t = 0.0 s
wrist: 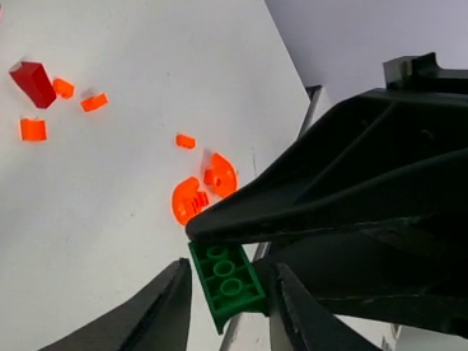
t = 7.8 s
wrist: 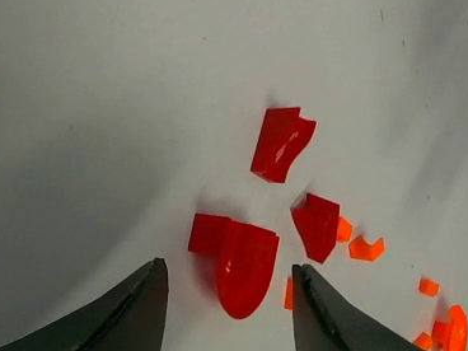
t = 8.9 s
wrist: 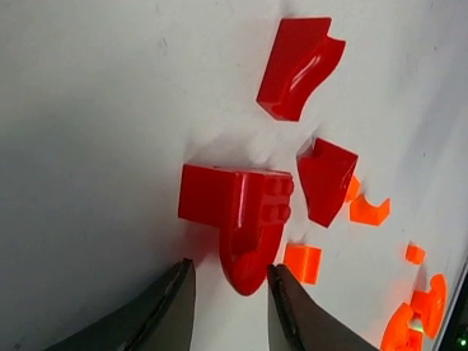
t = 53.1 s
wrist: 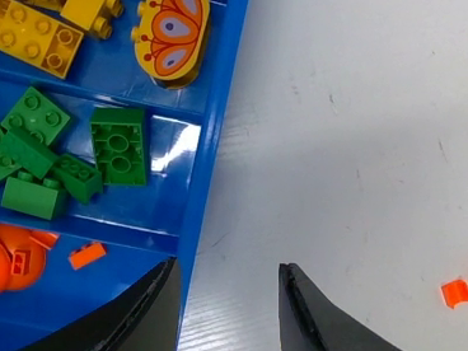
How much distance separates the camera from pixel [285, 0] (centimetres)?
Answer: Pixel [285, 0] lies at roughly 34.8 centimetres from the camera.
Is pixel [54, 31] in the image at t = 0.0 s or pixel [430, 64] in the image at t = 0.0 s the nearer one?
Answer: Looking at pixel [54, 31] in the image at t = 0.0 s and pixel [430, 64] in the image at t = 0.0 s, what sits nearer the lens is pixel [430, 64] in the image at t = 0.0 s.
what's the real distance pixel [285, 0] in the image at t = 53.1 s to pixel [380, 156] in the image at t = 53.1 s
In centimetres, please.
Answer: Pixel [285, 0] in the image at t = 53.1 s and pixel [380, 156] in the image at t = 53.1 s are 12.7 centimetres apart.
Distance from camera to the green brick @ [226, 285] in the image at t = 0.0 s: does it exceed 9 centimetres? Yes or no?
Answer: yes
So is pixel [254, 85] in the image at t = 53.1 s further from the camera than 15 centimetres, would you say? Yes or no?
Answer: yes
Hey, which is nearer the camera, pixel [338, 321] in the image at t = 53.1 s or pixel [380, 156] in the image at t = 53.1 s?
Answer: Between pixel [338, 321] in the image at t = 53.1 s and pixel [380, 156] in the image at t = 53.1 s, the one more in the foreground is pixel [338, 321] in the image at t = 53.1 s.
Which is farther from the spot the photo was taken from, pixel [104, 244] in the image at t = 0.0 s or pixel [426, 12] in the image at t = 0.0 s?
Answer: Given pixel [104, 244] in the image at t = 0.0 s and pixel [426, 12] in the image at t = 0.0 s, the farther one from the lens is pixel [426, 12] in the image at t = 0.0 s.
